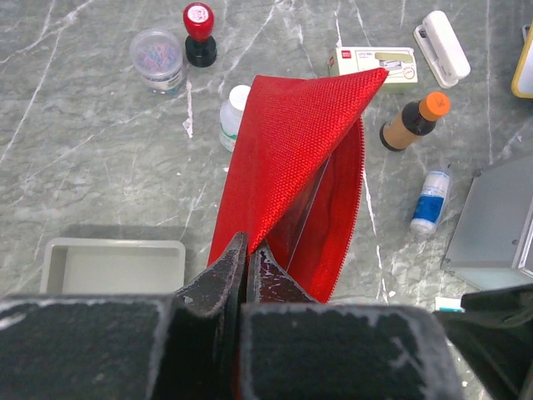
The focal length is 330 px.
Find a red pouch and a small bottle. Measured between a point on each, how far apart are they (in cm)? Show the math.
Red pouch: at (291, 195), depth ≈ 12.1 cm
Small bottle: at (417, 120), depth ≈ 38.2 cm
Difference across the image ≈ 19.4 cm
Depth difference = 38.2 - 12.1 = 26.1 cm
Total distance = sqrt(difference across the image^2 + depth difference^2) = sqrt(19.4^2 + 26.1^2) = 32.5 cm
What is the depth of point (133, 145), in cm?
40.6
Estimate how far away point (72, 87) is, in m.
0.41
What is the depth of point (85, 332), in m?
0.03
